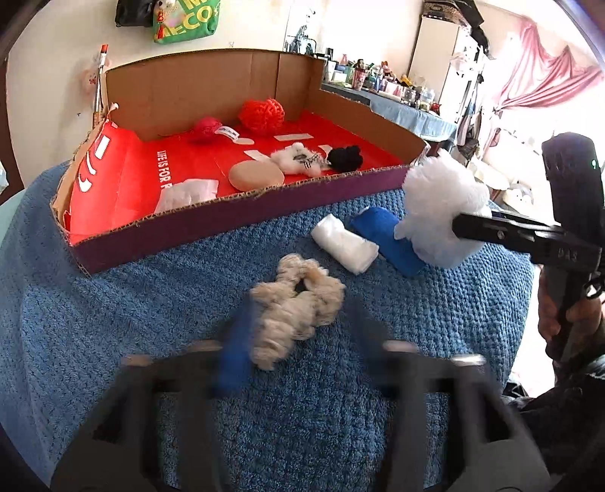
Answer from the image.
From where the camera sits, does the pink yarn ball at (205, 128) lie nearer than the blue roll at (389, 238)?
no
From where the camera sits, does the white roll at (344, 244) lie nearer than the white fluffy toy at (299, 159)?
yes
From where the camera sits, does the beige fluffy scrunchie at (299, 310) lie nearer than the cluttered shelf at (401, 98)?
yes
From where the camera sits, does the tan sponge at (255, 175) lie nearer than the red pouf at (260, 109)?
yes
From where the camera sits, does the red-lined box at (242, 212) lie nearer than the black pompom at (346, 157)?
yes
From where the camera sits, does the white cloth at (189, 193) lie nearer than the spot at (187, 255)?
no
